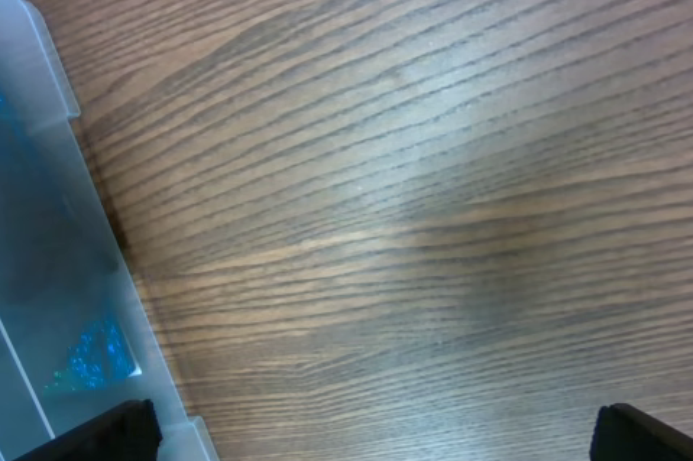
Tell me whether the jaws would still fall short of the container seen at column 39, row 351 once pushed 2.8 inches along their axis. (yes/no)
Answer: yes
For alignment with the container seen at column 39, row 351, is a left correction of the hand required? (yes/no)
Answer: yes
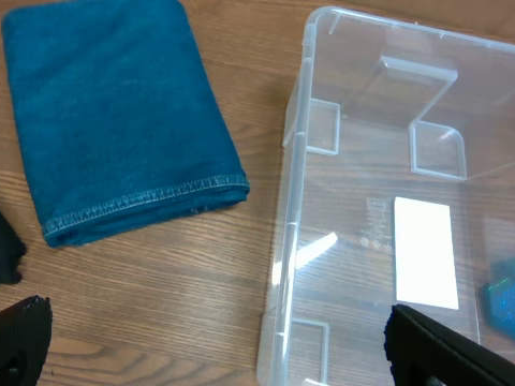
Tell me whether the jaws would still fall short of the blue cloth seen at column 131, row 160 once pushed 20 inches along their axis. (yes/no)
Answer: no
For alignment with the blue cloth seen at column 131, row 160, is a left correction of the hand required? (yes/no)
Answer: yes
